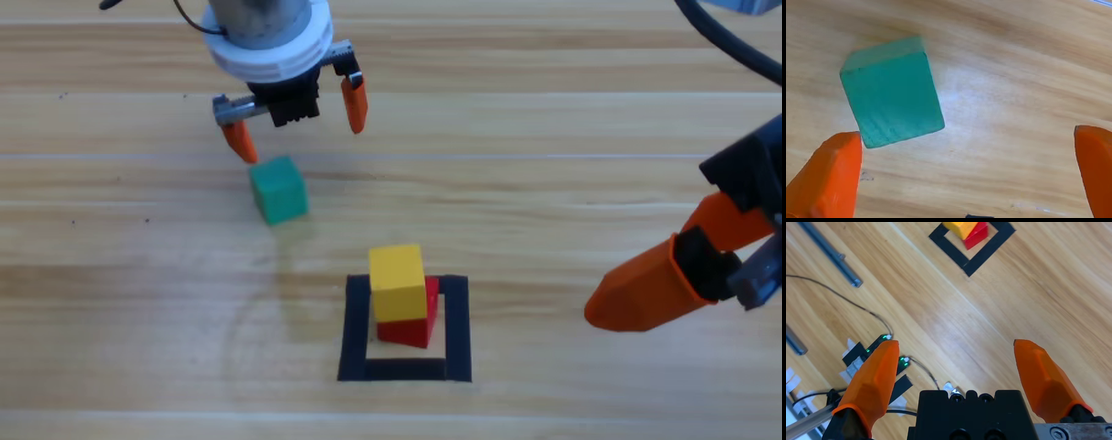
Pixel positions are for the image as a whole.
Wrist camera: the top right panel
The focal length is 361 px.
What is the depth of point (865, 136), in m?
0.173
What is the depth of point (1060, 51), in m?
0.210
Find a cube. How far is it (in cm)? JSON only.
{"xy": [891, 92], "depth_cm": 16.6}
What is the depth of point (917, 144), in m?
0.223
